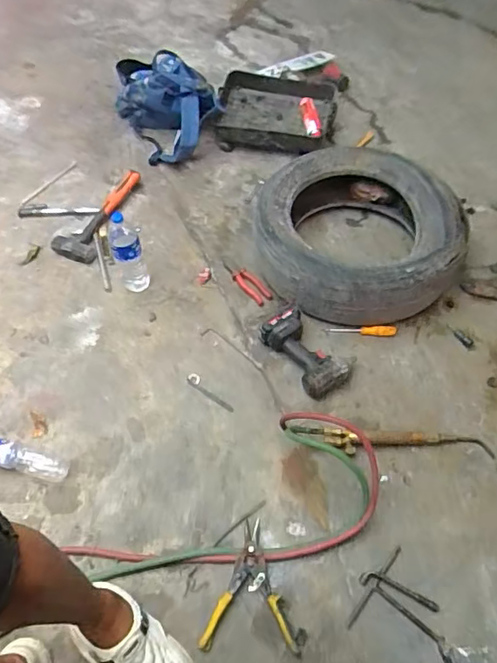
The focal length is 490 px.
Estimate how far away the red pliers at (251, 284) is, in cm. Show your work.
Edge pixels: (224, 262), (267, 300)
Real span across the view ≈ 16.8 cm
Span in the image = √((267 - 224)² + (300 - 262)²) = 57 px
Distance = focal length × real span / span in the image = 490 × 16.8 / 57 = 144.4 cm
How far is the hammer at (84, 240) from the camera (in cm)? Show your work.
Edge pixels: (54, 251), (140, 175)
Real span across the view ≈ 36.7 cm
Span in the image = √((140 - 54)² + (251 - 175)²) = 115 px
Distance = focal length × real span / span in the image = 490 × 36.7 / 115 = 156.4 cm
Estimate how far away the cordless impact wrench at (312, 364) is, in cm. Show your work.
Edge pixels: (274, 316), (338, 388)
Real span across the view ≈ 24.5 cm
Span in the image = √((338 - 274)² + (388 - 316)²) = 96 px
Distance = focal length × real span / span in the image = 490 × 24.5 / 96 = 125.1 cm
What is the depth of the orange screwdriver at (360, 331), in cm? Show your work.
Edge pixels: (325, 331), (397, 331)
Real span across the view ≈ 19.2 cm
Span in the image = 397 - 325 = 72 px
Distance = focal length × real span / span in the image = 490 × 19.2 / 72 = 130.7 cm
